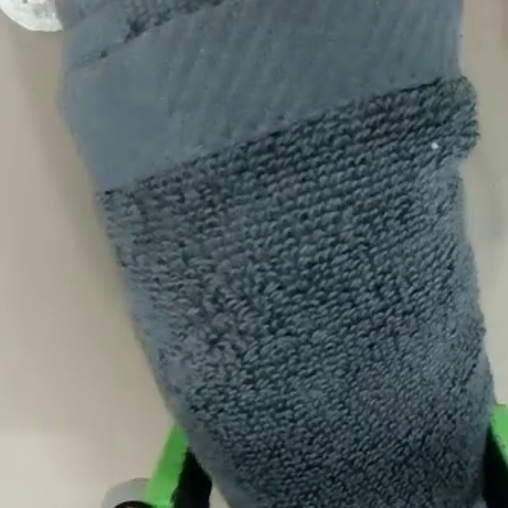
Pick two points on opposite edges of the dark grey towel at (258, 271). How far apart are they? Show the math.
Actual size ≈ 6.4 cm
Edge pixels: (123, 280), (474, 259)
Size in the image = √((474 - 123)² + (280 - 259)²) = 352 px
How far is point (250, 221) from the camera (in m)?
0.082
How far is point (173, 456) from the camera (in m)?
0.114
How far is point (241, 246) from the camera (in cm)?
8.3
